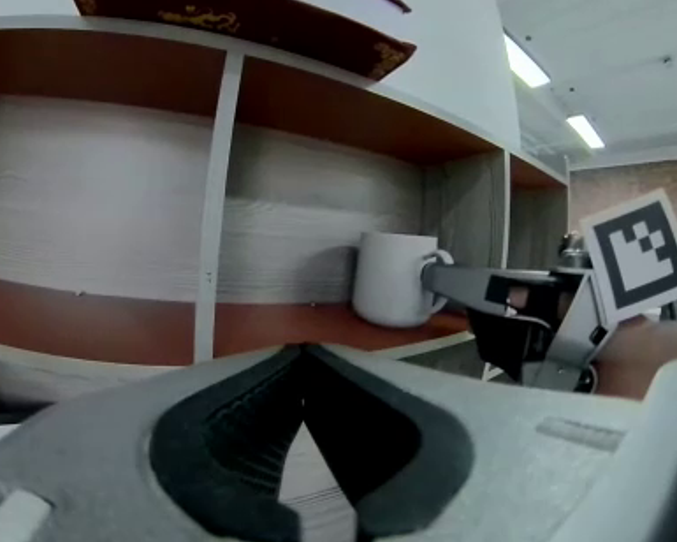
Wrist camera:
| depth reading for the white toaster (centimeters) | can't see any white toaster |
